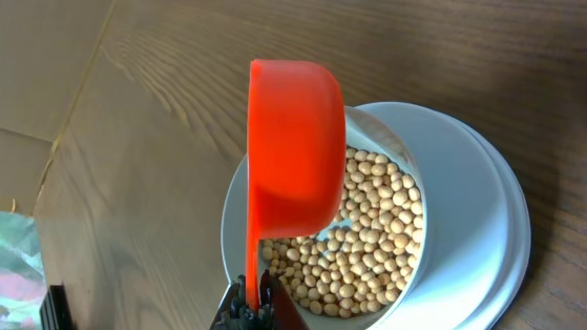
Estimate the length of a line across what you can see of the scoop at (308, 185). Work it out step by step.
Real size ≈ 2.8 cm
Endpoints: (248, 184), (342, 186)
Size in the image = √((342 - 248)² + (186 - 184)²) = 94 px
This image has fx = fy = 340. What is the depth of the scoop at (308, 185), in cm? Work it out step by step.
Distance = focal length · real size / size in the image = 340 · 2.8 / 94 = 10.1 cm
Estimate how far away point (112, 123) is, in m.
0.61
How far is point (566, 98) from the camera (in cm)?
17.4
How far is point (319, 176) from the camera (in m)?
0.10
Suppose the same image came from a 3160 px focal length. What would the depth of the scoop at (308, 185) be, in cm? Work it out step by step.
Distance = focal length · real size / size in the image = 3160 · 2.8 / 94 = 94.1 cm
